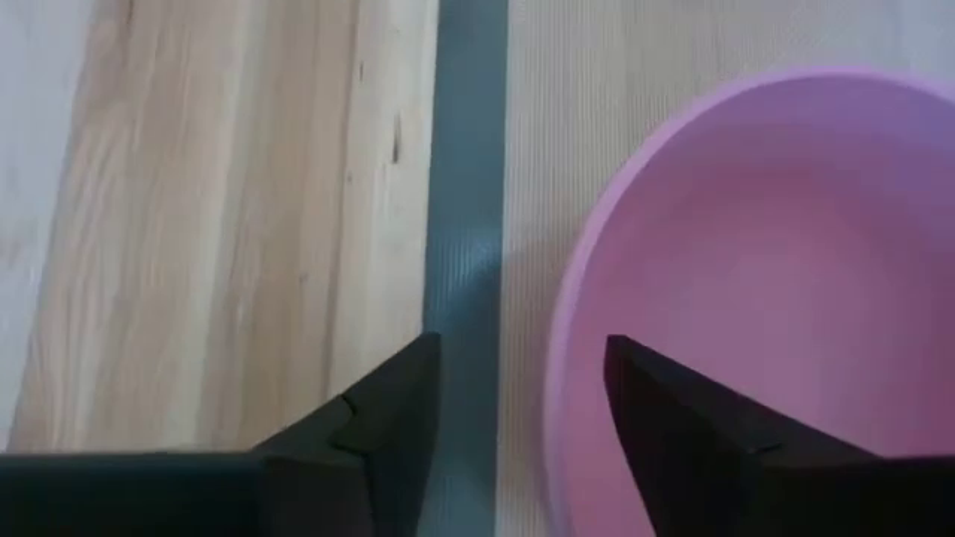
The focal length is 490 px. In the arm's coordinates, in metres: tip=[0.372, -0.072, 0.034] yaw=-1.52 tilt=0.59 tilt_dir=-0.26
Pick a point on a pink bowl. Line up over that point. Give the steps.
Pink bowl: pixel (808, 285)
Where the gripper would land: (481, 358)
Gap right in the picture ≈ 0.090 m
Gap up in the picture ≈ 0.021 m
Picture right, in the arm's axes = (cos(yaw), sin(yaw)) = (cos(-1.52), sin(-1.52)) = (0.051, -0.999)
Picture up, in the arm's axes = (-sin(yaw), cos(yaw)) = (0.999, 0.051)
Move = gap right × picture right + gap up × picture up = 0.090 × (0.051, -0.999) + 0.021 × (0.999, 0.051) = (0.026, -0.089) m
New position = tip + move = (0.372, -0.072) + (0.026, -0.089) = (0.398, -0.161) m
Distance to move = √(0.026² + (-0.089)²) = 0.093 m
Lined up before moving (within 0.02 m)? 0.093 ≥ 0.02, so no
